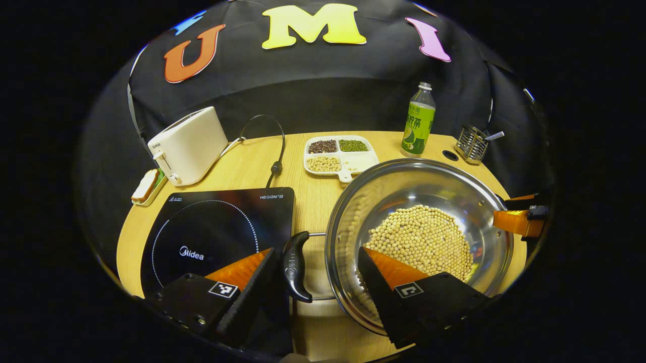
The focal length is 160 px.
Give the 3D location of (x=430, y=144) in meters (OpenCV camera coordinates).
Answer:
(0.301, -0.126, 0.363)

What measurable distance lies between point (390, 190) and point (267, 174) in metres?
0.235

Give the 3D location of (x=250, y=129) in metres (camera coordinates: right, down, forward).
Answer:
(-0.250, -0.218, 0.493)

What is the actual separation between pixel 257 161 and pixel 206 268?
29.1 centimetres

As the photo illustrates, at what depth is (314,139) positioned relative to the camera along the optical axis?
1.274 feet

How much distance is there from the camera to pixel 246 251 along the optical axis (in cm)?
14.4

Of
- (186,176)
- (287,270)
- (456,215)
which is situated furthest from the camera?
(186,176)

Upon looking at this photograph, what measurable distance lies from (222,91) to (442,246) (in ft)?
2.285

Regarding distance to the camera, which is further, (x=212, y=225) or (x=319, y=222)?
(x=319, y=222)

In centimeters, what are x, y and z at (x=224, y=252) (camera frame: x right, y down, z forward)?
(-10.8, 8.6, 14.0)

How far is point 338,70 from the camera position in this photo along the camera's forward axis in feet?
1.255

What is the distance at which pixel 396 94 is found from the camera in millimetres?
446

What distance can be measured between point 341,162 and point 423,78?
0.531 metres

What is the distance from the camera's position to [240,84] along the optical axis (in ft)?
1.214

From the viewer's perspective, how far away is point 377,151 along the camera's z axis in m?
0.346

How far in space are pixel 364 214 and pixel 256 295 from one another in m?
0.157

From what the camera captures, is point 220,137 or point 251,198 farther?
point 220,137

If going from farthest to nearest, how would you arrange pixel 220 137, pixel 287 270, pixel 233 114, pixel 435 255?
pixel 233 114 > pixel 220 137 > pixel 435 255 > pixel 287 270

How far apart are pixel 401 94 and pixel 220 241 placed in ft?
2.197

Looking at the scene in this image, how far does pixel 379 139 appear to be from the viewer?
39.3 cm

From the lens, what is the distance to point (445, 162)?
30.2 centimetres

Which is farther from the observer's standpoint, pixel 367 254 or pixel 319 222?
pixel 319 222

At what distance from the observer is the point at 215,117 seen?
34.7cm
